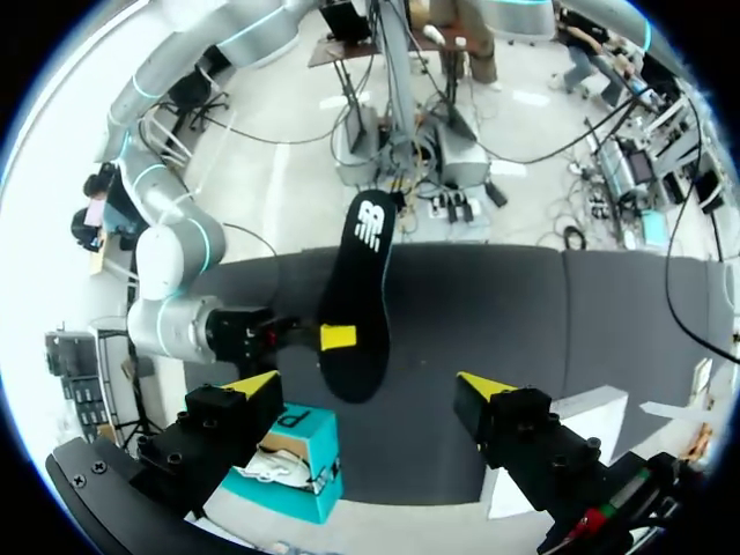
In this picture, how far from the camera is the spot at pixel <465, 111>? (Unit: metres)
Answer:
About 0.998 metres from the camera.
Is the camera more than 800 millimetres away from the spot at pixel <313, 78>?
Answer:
Yes
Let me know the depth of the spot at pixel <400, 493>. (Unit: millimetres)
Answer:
Estimated at 472 millimetres.
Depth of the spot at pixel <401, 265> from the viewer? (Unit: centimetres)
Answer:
The spot at pixel <401, 265> sits about 55.1 centimetres away.
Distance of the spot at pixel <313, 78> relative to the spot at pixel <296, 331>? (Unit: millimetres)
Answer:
It's about 2604 millimetres.
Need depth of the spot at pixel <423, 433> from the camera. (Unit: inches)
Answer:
Roughly 19.3 inches.
